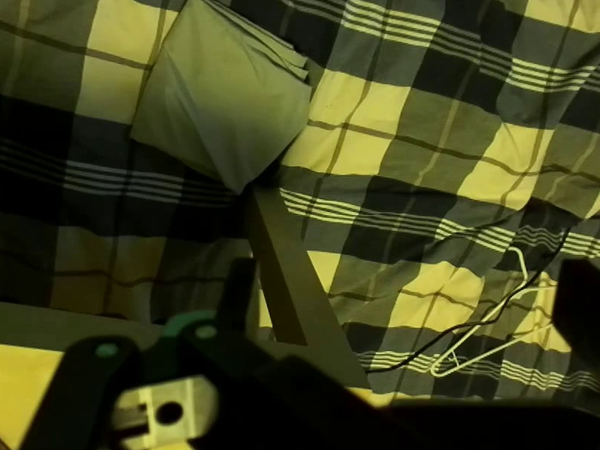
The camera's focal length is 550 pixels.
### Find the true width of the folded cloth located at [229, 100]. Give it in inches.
8.0 inches.

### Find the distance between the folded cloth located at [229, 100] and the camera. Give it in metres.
0.714 metres.

